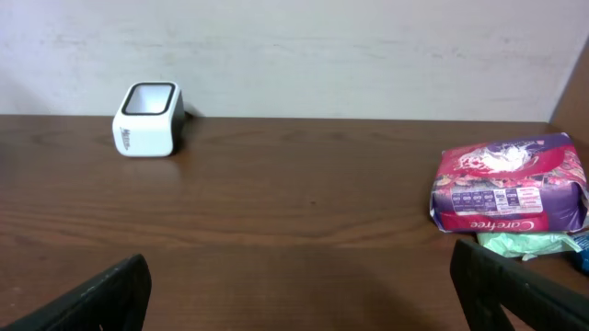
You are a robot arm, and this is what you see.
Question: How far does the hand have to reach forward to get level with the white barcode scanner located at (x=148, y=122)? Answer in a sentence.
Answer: The forward distance from the fingertips along the approach axis to the white barcode scanner located at (x=148, y=122) is 348 mm.

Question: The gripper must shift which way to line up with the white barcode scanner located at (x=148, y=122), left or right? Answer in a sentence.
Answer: Relative to the gripper, the white barcode scanner located at (x=148, y=122) is on the left.

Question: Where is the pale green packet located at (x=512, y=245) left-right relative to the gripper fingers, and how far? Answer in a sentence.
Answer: Taken left-right from the claw, the pale green packet located at (x=512, y=245) is located 222 mm right.

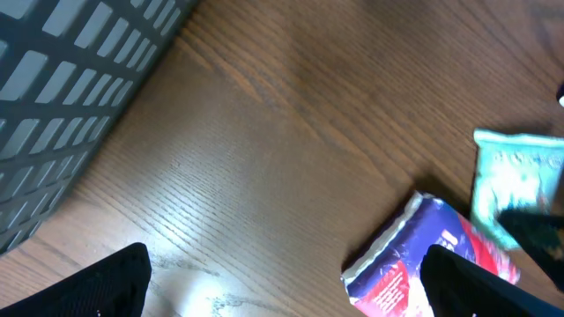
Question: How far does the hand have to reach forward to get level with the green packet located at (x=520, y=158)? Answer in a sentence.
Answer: The forward distance from the fingertips along the approach axis to the green packet located at (x=520, y=158) is 214 mm.

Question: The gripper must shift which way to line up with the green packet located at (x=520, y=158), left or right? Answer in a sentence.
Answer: Relative to the gripper, the green packet located at (x=520, y=158) is on the right.

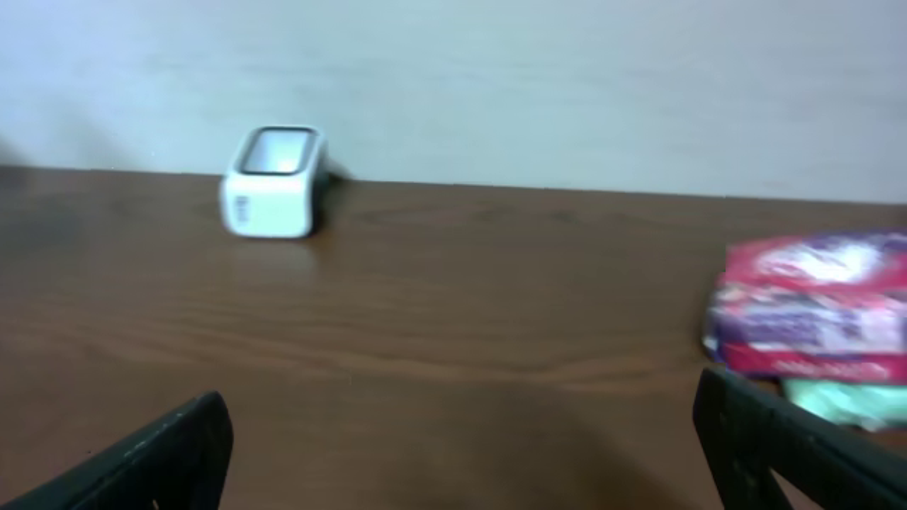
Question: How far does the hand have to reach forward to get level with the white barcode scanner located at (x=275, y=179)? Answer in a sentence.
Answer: The forward distance from the fingertips along the approach axis to the white barcode scanner located at (x=275, y=179) is 370 mm.

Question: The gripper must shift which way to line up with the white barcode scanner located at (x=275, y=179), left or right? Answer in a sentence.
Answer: Relative to the gripper, the white barcode scanner located at (x=275, y=179) is on the left.

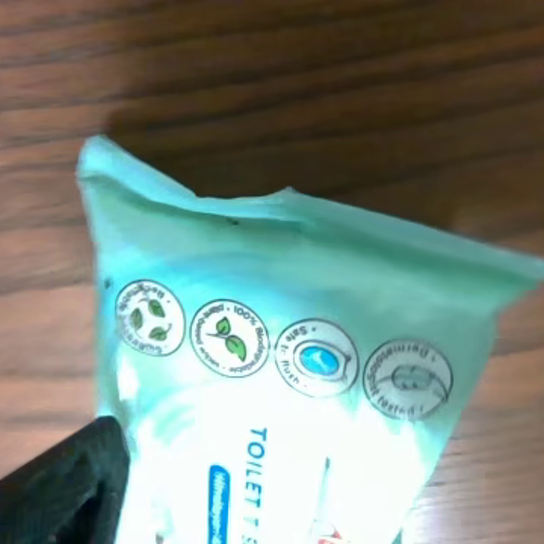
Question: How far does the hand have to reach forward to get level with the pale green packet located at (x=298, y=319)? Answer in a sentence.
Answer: The forward distance from the fingertips along the approach axis to the pale green packet located at (x=298, y=319) is 7 mm.

